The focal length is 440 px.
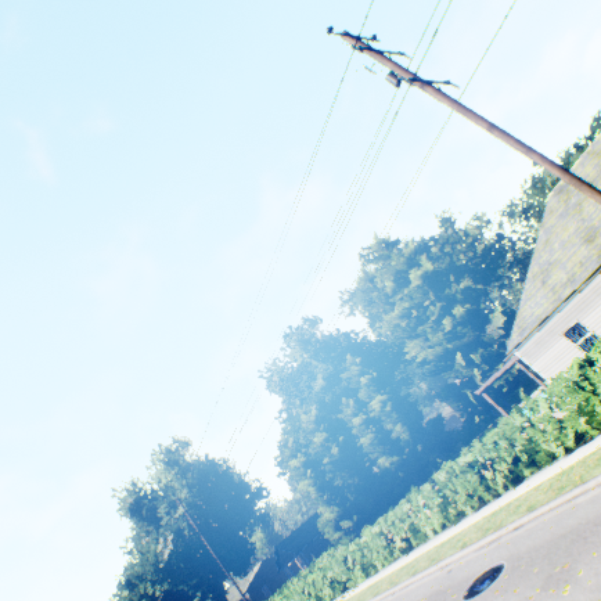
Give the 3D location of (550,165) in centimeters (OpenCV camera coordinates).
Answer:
(544, -285, 1059)

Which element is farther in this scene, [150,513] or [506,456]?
[150,513]

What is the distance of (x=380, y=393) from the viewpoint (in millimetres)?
51153

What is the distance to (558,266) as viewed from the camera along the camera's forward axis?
21.5 m

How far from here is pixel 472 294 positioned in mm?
49334

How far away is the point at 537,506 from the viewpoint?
33.7 ft

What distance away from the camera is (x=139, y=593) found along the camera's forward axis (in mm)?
44874

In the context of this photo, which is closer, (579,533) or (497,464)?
(579,533)

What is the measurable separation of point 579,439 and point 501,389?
3767 centimetres

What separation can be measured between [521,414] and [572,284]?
29.6 feet

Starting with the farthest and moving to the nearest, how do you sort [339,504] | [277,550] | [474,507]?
[277,550]
[339,504]
[474,507]

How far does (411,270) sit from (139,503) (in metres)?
42.2

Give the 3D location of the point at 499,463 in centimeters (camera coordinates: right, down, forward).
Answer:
(625, 522, 1389)

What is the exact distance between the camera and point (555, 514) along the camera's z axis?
30.5ft

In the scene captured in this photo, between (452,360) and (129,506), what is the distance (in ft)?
135

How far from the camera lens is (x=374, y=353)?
233 feet

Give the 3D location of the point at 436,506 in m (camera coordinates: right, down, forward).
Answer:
(5.00, 7.63, 15.81)

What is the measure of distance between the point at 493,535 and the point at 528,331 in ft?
42.2

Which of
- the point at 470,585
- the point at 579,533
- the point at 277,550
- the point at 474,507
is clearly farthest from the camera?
the point at 277,550

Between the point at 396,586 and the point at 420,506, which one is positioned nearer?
the point at 396,586

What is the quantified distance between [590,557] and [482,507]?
905 cm

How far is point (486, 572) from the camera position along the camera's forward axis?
9192 millimetres

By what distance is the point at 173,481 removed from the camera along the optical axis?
47.8 meters
